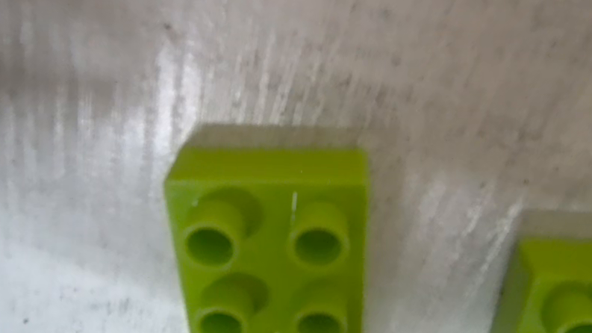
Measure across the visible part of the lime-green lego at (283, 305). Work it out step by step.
Physical size ≈ 3.0 cm
Edge pixels: (185, 304), (361, 307)
Size in the image = sqrt((361 - 185)^2 + (307 - 304)^2) = 176 px
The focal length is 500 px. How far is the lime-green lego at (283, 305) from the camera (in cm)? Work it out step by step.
Depth = focal length * physical size / size in the image = 500 * 3.0 / 176 = 8.5 cm
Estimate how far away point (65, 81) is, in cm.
8.0
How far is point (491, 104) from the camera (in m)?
0.084
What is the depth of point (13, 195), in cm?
8.9
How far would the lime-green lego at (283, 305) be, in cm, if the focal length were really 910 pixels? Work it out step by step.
Depth = focal length * physical size / size in the image = 910 * 3.0 / 176 = 15.5 cm
